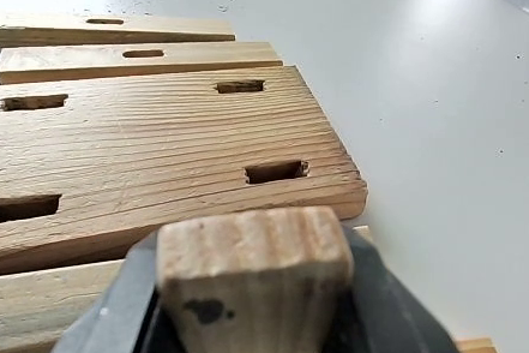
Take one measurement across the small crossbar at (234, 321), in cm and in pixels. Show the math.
True size ≈ 3.0 cm
Edges: (177, 330), (335, 307)
Size in pixels = √((335 − 177)² + (330 − 307)²) = 160 px
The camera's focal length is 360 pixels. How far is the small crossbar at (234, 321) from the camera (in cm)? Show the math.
Depth = focal length × true size / size in pixels = 360 × 3.0 / 160 = 6.8 cm
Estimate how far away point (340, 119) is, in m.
0.265
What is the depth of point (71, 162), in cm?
17.1
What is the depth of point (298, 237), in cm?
6.4
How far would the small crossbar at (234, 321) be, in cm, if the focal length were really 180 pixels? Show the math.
Depth = focal length × true size / size in pixels = 180 × 3.0 / 160 = 3.4 cm
